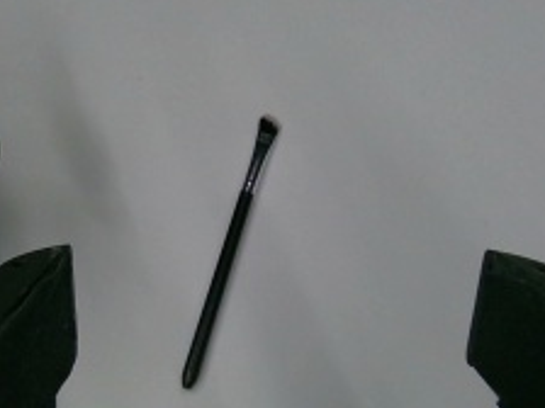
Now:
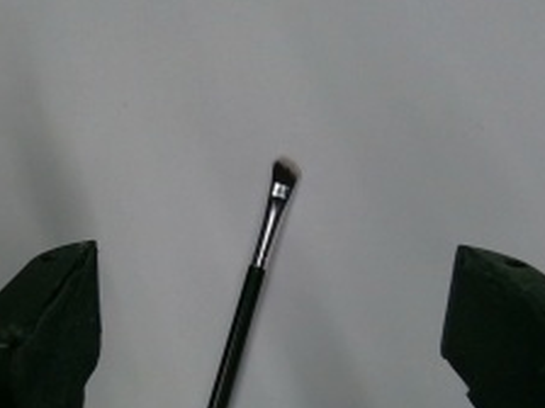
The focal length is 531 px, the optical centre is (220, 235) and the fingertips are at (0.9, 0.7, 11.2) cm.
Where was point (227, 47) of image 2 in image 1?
[222, 36]
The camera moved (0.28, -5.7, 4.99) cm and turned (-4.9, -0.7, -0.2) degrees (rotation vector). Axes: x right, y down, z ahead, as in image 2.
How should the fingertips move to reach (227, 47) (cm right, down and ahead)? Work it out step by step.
In image 1: (222, 36)
Lens distortion: small
Corrected for the turn = (222, 36) rotated by (4.9, 0.7, 0.2) degrees = (229, -18)
Disparity in y = -18 - 47 = -65 px
Pixels from centre = -18 - 235 = -253 px
Depth = (focal length · move down - pixels from centre · move ahead) / disparity = (531 · (-5.7) - (-253) · 4.99) / (-65) = (-3026.7 - (-1262.47)) / (-65) = -1764.23 / (-65) = 27.1 cm
Right of the camera = (x - centre x) · depth / focal length = (227 - 220) · 27.1 / 531 = 0.4 cm
Down from the camera = (y - centre y) · depth / focal length = (47 - 235) · 27.1 / 531 = -9.6 cm
Offset = (right, down, depth) - fingertips = (0.4, -9.6, 27.1) - (0.9, 0.7, 11.2) = (-0.5, -10.3, 15.9) cm
Between the fingers? no
